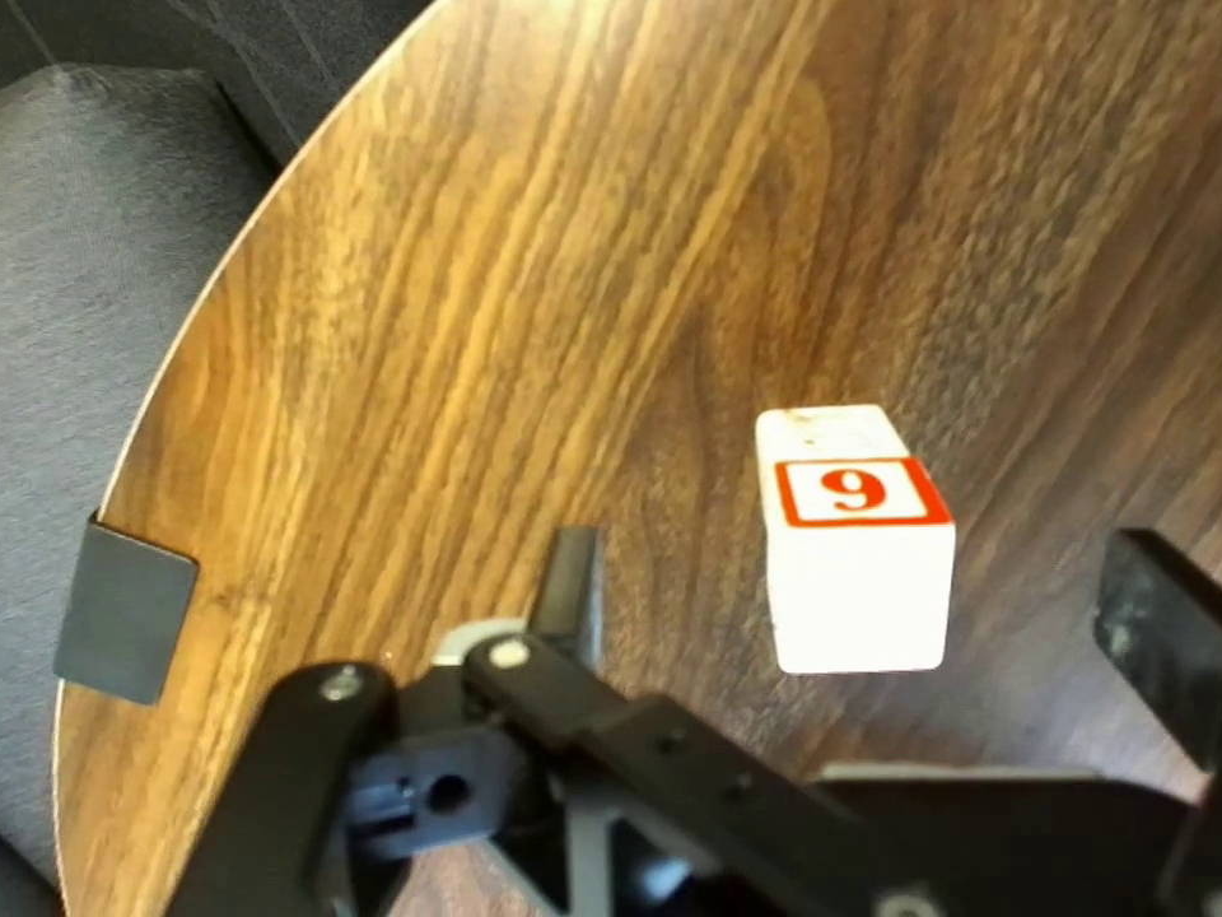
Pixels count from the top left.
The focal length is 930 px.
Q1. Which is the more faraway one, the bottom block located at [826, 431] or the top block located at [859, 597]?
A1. Probably the bottom block.

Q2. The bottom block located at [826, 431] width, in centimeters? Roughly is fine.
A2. Around 3 centimeters across.

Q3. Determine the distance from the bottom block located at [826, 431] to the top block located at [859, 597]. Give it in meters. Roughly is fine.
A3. Estimated: 0.05 meters.

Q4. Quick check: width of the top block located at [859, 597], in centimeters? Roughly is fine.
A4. About 3 centimeters across.

